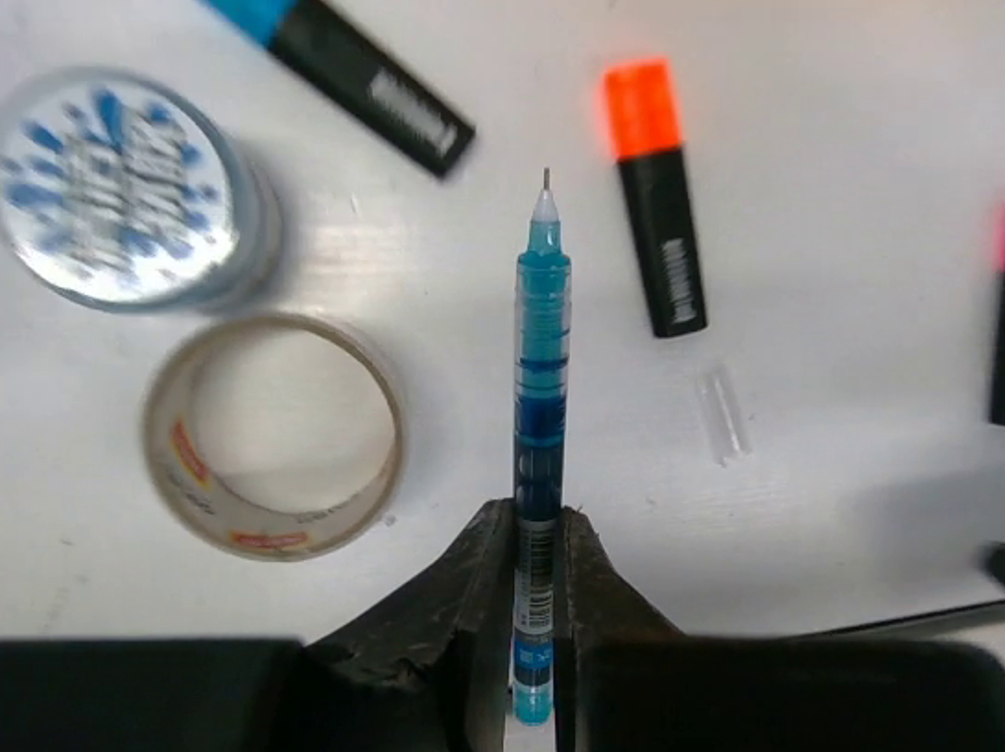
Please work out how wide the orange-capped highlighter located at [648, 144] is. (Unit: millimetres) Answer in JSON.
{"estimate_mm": 24}
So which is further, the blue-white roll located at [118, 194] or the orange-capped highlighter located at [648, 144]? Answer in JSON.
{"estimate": "orange-capped highlighter"}
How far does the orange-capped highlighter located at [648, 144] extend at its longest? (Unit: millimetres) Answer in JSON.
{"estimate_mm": 104}
